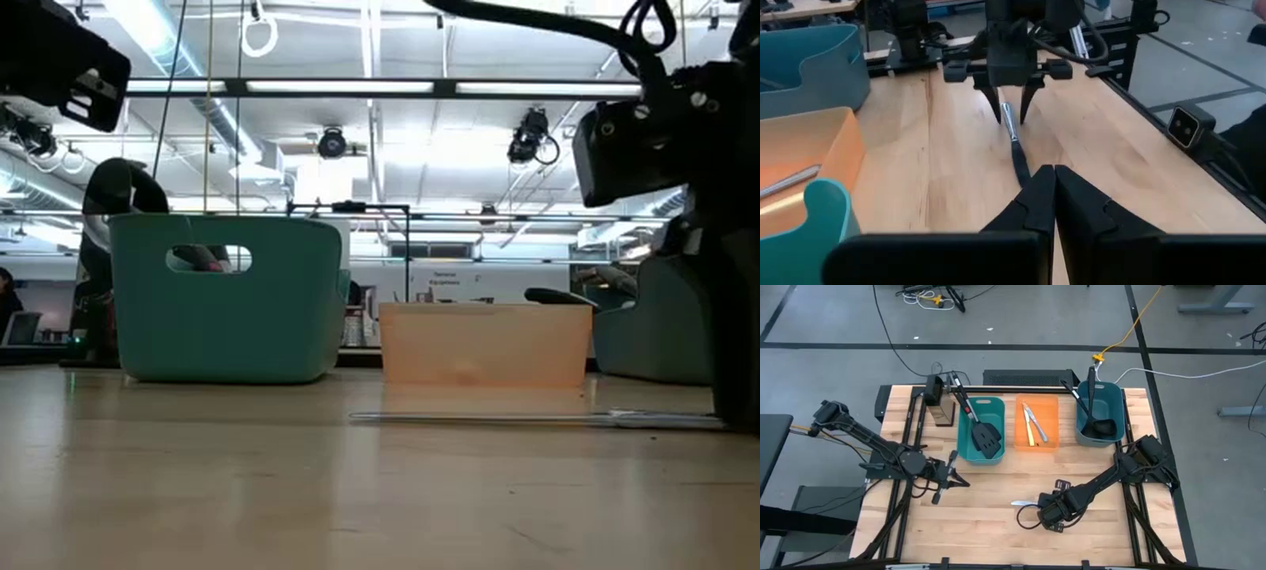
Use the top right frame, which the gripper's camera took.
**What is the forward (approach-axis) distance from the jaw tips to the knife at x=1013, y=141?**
~29.4cm

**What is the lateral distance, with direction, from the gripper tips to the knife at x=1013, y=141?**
left 3.5cm

